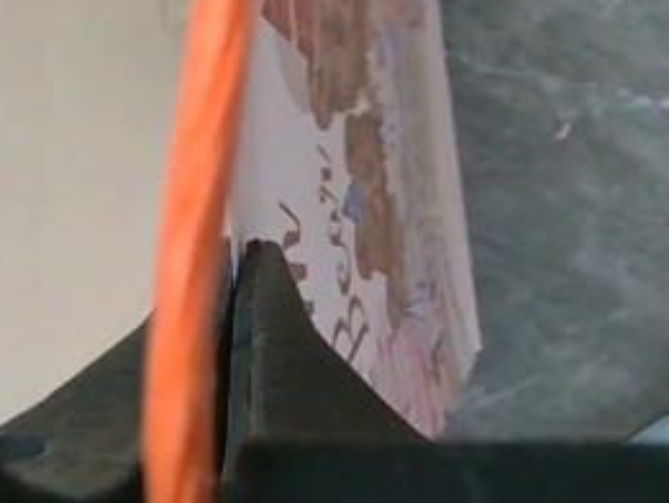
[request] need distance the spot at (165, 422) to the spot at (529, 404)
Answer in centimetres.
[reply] 35.6 cm.
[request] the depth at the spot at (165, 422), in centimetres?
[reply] 8.3 cm.
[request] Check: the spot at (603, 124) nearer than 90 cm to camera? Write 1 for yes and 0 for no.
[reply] 1
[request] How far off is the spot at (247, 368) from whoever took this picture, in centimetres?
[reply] 9.8 cm.
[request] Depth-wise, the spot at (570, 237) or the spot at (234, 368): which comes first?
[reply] The spot at (234, 368).
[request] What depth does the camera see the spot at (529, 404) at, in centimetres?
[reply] 42.3 cm.
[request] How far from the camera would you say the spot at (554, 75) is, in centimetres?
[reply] 40.8 cm.
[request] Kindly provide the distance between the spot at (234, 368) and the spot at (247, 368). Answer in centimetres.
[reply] 0.2 cm.
